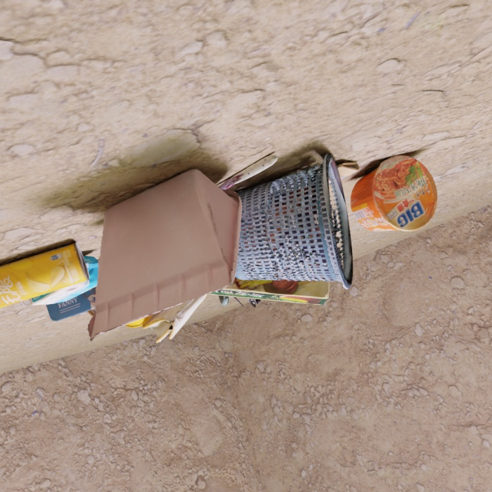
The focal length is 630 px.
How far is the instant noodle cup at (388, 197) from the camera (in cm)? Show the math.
Edges: (350, 194), (437, 194)
Physical span ≈ 17.5 cm
Span in pixels = 437 − 350 = 87 px
Distance = focal length × physical span ÷ span in pixels = 630 × 17.5 ÷ 87 = 126.7 cm
